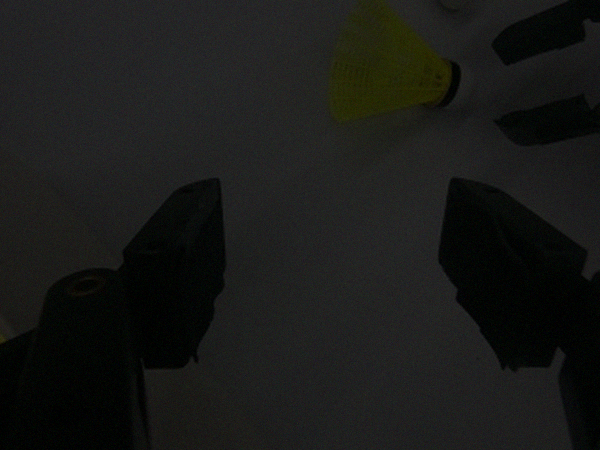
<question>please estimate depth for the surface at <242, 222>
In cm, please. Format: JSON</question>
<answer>{"answer_cm": 22.7}</answer>
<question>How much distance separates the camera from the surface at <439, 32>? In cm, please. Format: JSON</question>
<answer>{"answer_cm": 26.2}</answer>
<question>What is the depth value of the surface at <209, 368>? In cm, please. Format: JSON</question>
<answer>{"answer_cm": 20.9}</answer>
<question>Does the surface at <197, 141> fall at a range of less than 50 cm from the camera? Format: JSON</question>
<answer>{"answer": true}</answer>
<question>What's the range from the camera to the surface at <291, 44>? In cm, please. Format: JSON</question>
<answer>{"answer_cm": 25.3}</answer>
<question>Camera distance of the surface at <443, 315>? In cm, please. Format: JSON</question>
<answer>{"answer_cm": 22.3}</answer>
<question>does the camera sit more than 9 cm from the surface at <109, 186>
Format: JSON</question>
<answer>{"answer": true}</answer>
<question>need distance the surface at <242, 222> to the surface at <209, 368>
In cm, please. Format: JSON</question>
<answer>{"answer_cm": 7.9}</answer>
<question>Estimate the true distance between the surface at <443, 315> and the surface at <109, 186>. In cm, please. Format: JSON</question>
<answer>{"answer_cm": 19.8}</answer>
